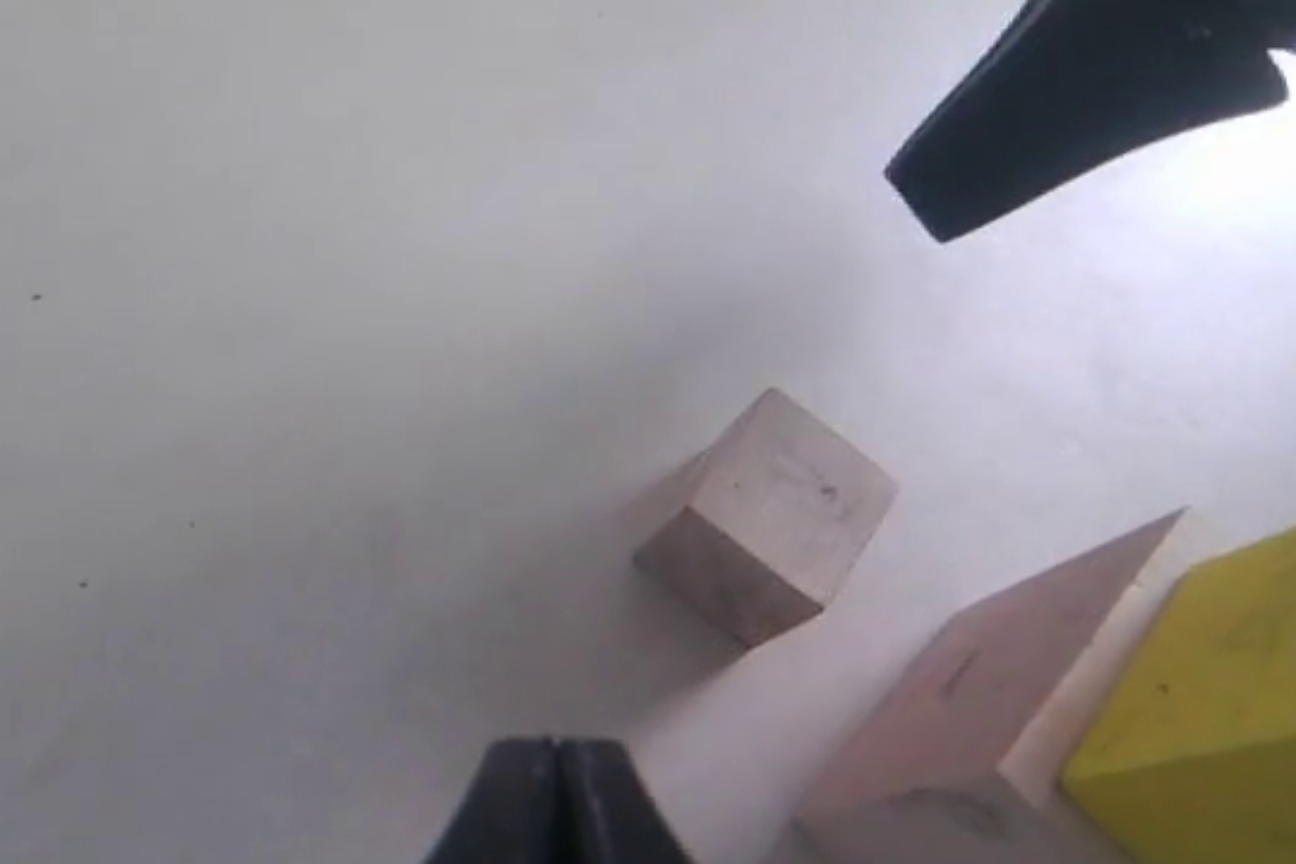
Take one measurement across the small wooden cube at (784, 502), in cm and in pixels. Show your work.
Physical span ≈ 5.6 cm
Edge pixels: (696, 614), (838, 436)
Span in pixels = √((838 - 696)² + (614 - 436)²) = 228 px
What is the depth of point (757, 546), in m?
0.261
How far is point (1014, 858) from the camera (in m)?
0.224
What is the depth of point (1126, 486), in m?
0.346
